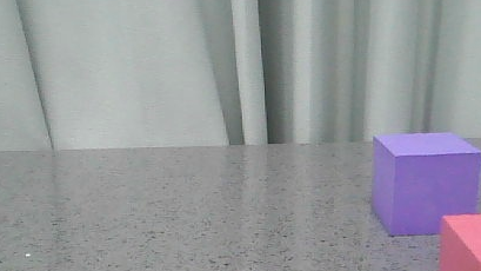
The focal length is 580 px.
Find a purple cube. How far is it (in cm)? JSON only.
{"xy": [425, 171], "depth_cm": 39.5}
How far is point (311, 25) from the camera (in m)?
0.623
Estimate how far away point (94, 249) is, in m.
0.400
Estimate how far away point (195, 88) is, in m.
0.644
